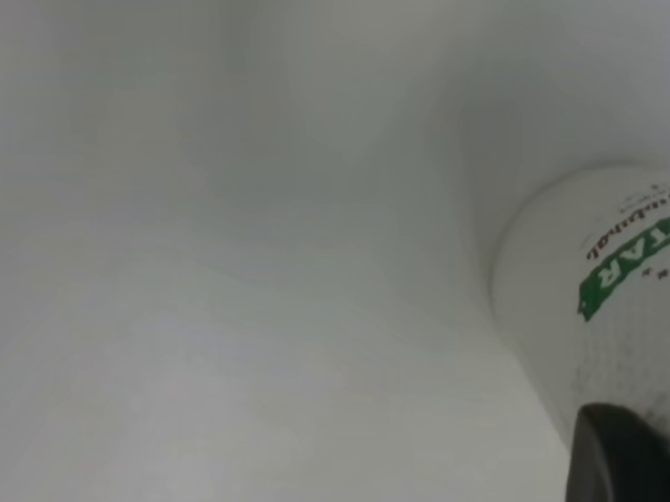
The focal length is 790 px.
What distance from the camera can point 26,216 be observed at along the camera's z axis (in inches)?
7.27

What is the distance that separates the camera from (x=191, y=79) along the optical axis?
0.613 ft

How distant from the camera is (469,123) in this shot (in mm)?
210

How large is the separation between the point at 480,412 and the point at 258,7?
0.132 meters

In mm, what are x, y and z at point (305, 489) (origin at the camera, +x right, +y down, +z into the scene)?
(-9, 69, 227)

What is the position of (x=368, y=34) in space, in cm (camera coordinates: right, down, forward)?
(0.8, -5.3, 19.6)

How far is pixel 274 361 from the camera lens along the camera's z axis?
21.3 cm

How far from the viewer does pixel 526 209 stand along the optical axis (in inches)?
8.57

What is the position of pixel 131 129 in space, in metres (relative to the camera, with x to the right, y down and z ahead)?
(-0.047, -0.028, 0.186)

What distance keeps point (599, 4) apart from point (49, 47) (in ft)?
0.452

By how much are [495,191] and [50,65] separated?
116 mm

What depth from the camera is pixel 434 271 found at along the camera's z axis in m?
0.219

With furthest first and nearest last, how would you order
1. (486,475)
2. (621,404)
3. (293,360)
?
(486,475)
(293,360)
(621,404)

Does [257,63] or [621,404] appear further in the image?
[257,63]

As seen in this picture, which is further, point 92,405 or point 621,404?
point 92,405

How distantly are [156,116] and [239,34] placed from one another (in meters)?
0.027

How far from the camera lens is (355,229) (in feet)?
0.684

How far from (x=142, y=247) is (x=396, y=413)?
88 mm

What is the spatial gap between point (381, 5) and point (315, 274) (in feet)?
0.226

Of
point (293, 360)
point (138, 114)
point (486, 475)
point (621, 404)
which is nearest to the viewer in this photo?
point (621, 404)

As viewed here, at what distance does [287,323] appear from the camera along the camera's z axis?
0.211 m

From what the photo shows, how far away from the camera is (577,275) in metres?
0.166
